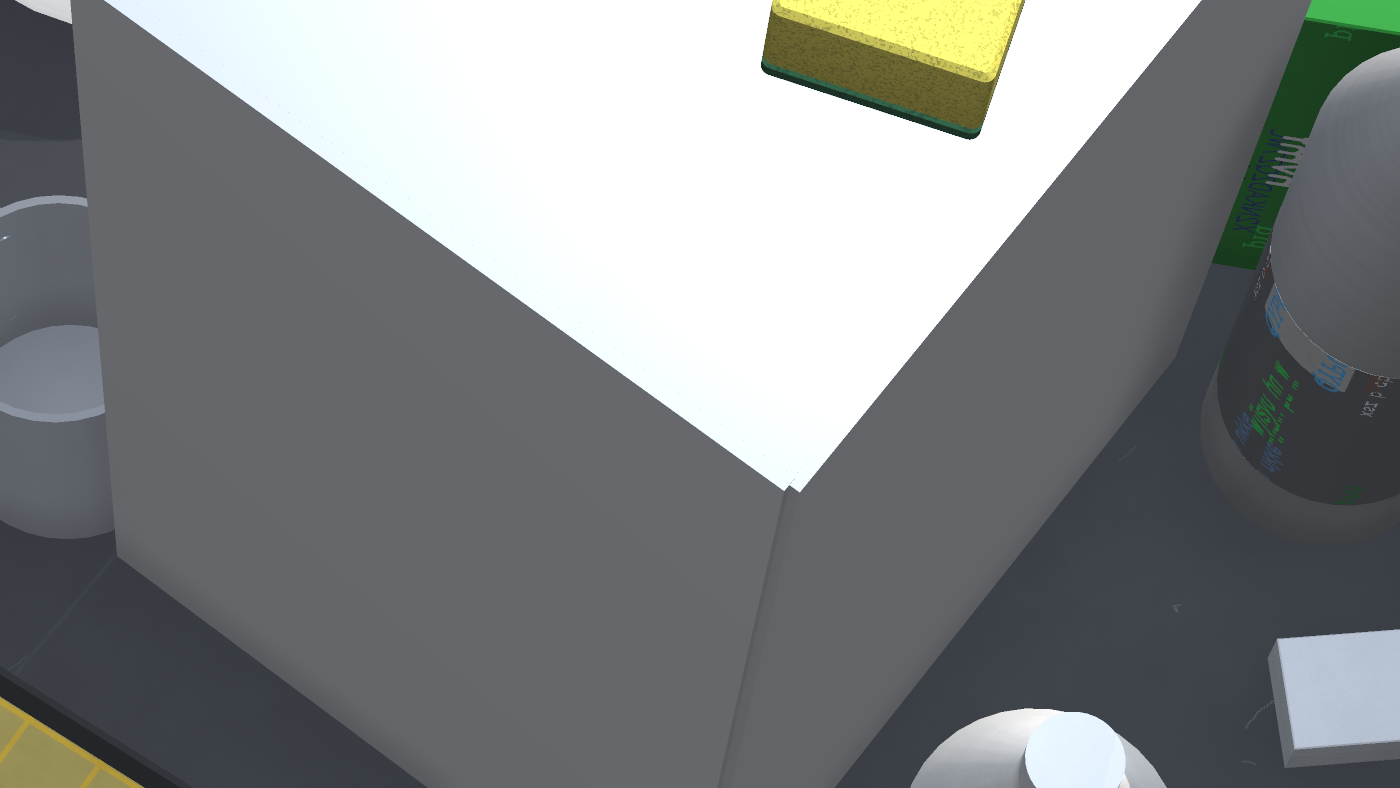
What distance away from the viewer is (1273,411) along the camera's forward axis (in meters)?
1.873

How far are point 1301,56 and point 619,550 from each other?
1.250 ft

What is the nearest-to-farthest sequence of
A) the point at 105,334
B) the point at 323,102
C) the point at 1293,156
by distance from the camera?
the point at 323,102, the point at 105,334, the point at 1293,156

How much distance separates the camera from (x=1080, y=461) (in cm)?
192.7

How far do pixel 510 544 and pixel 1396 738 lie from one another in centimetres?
41.3

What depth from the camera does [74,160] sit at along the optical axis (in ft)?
6.483

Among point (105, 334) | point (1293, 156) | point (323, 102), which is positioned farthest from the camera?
point (1293, 156)

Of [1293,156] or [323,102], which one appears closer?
[323,102]

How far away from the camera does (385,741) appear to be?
1880mm

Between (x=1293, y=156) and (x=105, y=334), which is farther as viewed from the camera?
(x=1293, y=156)

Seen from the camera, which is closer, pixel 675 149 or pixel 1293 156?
pixel 675 149

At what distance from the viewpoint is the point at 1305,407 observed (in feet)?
6.075

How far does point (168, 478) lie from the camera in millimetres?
1805

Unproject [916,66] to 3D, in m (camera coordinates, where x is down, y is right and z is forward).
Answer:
(-0.090, 0.060, 1.471)

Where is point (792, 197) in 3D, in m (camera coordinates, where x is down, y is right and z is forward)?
(-0.055, 0.026, 1.491)

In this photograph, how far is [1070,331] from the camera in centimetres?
170.6

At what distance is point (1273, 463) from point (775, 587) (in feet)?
1.384

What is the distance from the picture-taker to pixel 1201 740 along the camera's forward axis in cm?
191.8

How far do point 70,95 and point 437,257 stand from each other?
0.530m

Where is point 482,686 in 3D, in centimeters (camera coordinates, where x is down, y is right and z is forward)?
(9.6, -7.2, 176.0)

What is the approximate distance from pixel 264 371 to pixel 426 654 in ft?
0.510

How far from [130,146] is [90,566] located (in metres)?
0.366

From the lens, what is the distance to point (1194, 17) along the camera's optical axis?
5.027ft
